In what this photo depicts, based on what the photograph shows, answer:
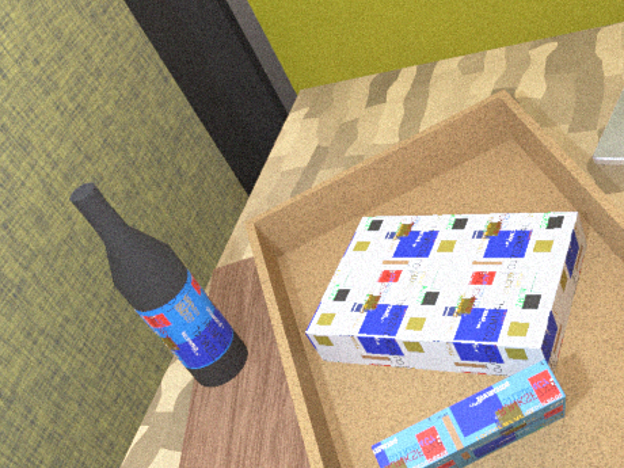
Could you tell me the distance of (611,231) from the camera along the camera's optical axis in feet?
2.787

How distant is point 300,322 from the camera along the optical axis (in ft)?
3.345

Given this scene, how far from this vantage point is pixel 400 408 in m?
0.850

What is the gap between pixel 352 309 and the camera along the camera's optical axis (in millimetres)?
913

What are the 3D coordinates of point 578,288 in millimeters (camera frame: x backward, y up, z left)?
(-864, -60, -297)

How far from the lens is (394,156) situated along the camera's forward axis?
108.3 cm

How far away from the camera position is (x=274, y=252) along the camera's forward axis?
1.131 meters

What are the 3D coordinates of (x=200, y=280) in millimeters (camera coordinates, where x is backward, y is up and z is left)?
(-1580, -91, 219)

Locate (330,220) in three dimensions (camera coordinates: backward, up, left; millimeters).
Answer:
(-1120, 19, -26)

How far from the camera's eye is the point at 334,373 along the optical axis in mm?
930

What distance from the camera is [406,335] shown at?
33.38 inches

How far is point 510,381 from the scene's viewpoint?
0.696m
